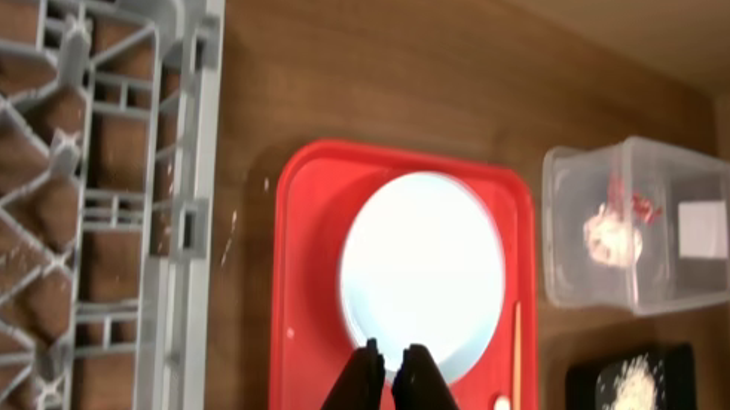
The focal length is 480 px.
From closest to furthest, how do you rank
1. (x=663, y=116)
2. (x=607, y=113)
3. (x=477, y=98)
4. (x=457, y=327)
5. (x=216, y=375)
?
(x=216, y=375)
(x=457, y=327)
(x=477, y=98)
(x=607, y=113)
(x=663, y=116)

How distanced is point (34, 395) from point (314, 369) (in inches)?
6.94

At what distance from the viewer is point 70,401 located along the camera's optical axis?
28.3 cm

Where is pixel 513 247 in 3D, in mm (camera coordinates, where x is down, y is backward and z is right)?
(45, -511, 160)

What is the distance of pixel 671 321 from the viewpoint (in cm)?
69.9

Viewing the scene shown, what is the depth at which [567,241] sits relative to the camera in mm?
542

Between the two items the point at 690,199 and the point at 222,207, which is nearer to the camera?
the point at 222,207

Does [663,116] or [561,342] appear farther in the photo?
[663,116]

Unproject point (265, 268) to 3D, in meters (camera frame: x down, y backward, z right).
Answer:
(0.046, -0.361, -0.073)

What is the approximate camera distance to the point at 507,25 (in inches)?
21.04

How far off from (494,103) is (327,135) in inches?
8.35

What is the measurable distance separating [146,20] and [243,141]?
9.9 cm

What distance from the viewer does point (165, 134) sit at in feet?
1.021

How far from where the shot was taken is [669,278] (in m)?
0.683

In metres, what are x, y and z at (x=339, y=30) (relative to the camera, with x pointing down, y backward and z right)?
(-0.148, -0.410, -0.021)

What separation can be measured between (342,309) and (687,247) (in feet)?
1.904

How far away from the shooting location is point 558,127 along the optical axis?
573 millimetres

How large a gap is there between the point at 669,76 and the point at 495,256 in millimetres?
528

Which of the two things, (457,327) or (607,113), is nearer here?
(457,327)

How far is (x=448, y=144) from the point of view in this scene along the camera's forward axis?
0.470 metres

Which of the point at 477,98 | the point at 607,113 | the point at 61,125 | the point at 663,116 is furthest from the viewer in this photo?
the point at 663,116

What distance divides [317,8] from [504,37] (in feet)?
0.775

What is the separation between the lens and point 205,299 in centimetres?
24.0
